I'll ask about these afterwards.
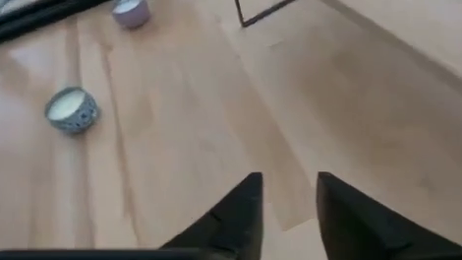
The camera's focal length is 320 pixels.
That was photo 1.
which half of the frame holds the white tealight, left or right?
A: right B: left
B

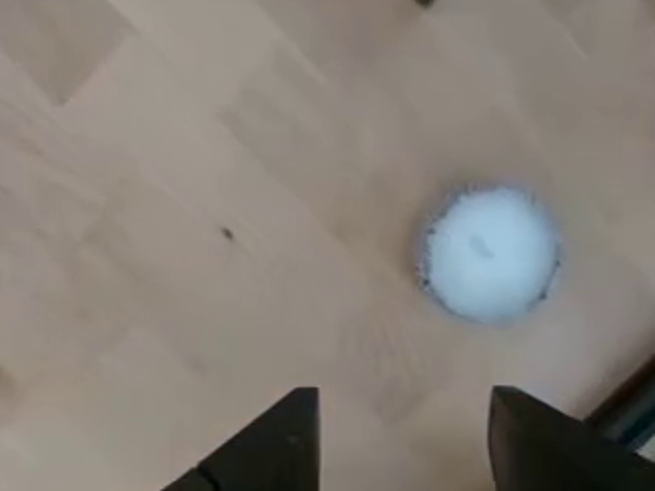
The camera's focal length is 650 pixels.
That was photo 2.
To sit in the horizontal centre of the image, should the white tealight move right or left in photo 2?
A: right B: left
B

